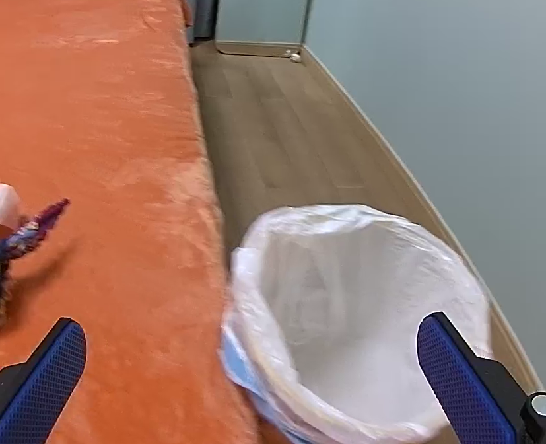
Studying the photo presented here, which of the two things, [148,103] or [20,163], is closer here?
[20,163]

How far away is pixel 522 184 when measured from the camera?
912mm

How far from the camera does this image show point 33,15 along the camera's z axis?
0.867 m

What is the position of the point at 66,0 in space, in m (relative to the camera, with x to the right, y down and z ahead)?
(-0.609, -0.656, 0.977)

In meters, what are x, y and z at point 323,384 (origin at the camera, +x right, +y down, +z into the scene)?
(0.064, 0.203, 0.484)

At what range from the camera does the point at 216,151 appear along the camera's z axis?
138.5 cm

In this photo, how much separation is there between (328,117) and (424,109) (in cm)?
51.8

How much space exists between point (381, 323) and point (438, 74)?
98.6cm

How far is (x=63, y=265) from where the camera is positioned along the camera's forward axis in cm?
35.4

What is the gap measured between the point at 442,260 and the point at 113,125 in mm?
462

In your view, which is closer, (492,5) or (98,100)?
(98,100)

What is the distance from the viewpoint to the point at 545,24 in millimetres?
756

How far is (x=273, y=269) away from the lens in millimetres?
405

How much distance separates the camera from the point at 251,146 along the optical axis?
1447 mm

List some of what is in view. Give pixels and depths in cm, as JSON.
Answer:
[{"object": "lined bin", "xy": [358, 326], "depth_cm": 52.3}]

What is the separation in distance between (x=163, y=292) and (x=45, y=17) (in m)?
0.917

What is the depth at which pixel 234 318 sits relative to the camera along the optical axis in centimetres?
31.7

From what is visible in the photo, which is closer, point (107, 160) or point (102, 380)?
point (102, 380)
